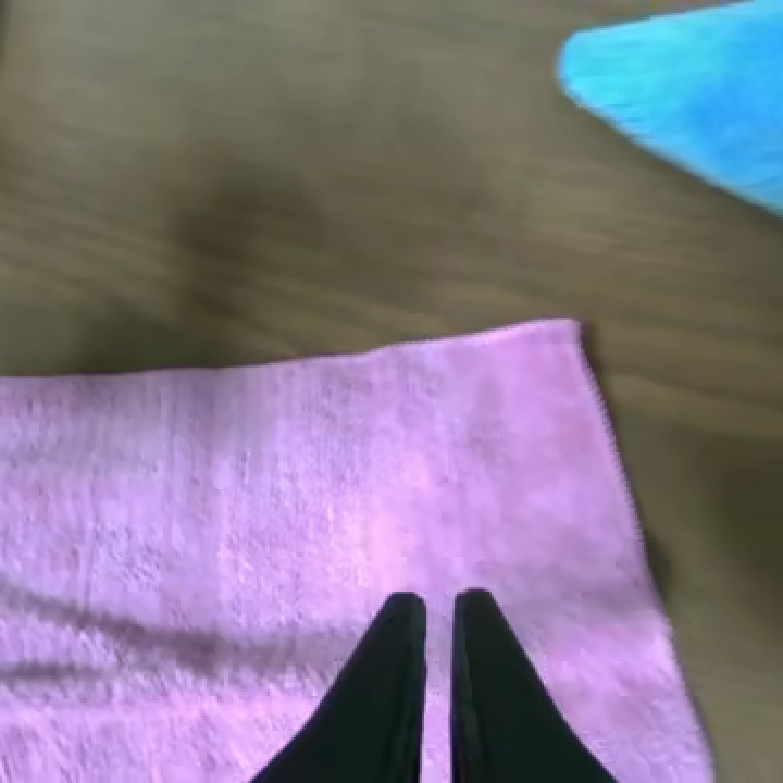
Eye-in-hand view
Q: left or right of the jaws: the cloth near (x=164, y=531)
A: left
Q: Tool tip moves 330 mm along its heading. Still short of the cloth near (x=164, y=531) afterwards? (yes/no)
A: no
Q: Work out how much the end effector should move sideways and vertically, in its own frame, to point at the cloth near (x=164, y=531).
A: 112 mm left; 102 mm down
